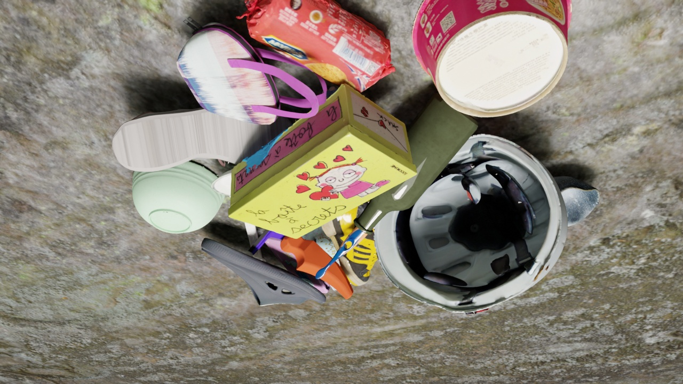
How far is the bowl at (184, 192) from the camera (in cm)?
80.2
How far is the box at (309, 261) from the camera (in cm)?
96.9
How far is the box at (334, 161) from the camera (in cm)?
61.5
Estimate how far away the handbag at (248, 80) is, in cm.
55.2
